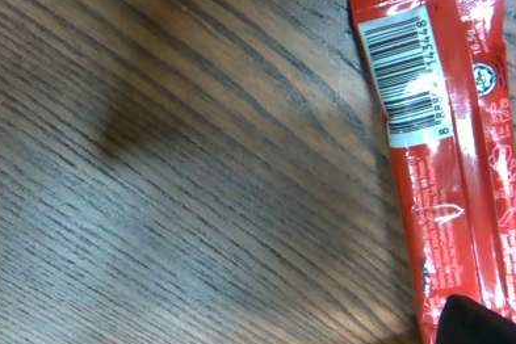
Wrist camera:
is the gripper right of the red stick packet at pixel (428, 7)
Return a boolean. false
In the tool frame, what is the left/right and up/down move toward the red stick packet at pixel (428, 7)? 0.054 m to the right, then 0.063 m up
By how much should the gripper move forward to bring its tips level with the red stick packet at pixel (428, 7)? 0.037 m
